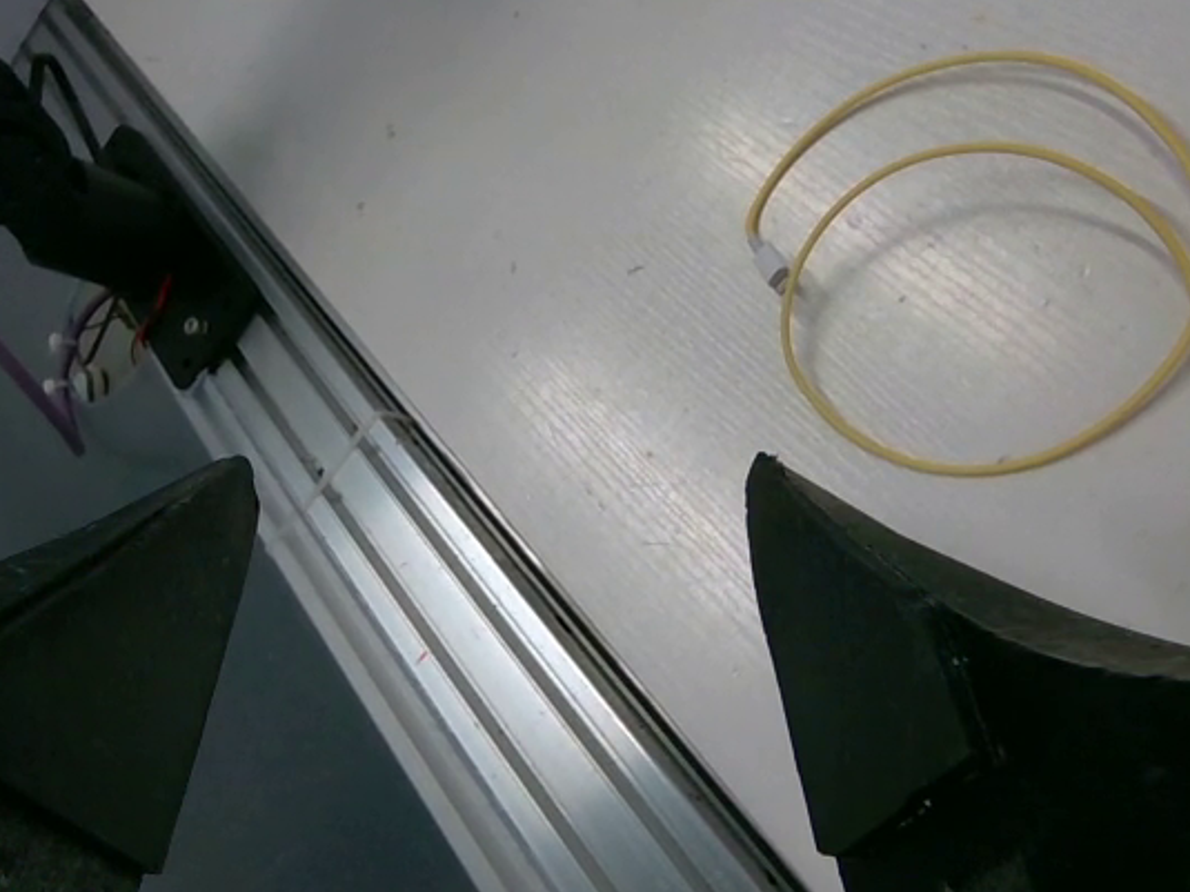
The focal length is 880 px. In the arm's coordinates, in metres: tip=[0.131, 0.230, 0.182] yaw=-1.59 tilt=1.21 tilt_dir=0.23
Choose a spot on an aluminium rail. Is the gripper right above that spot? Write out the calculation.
Aluminium rail: at (443, 577)
Where the gripper would land: (805, 542)
Error right in the image ≈ -0.148 m
Error up in the image ≈ -0.010 m
Image right, in the arm's axes = (cos(yaw), sin(yaw)) = (cos(-1.59), sin(-1.59)) = (-0.019, -1.000)
Image up, in the arm's axes = (-sin(yaw), cos(yaw)) = (1.000, -0.019)
Move = error right * image right + error up * image up = -0.148 * (-0.019, -1.000) + (-0.010) * (1.000, -0.019) = (-0.007, 0.148) m
Target = tip + move = (0.131, 0.230) + (-0.007, 0.148) = (0.124, 0.378) m
Distance to move = sqrt((-0.007)^2 + 0.148^2) = 0.148 m
Lined up (within 0.02 m)? 0.148 >= 0.02, so no
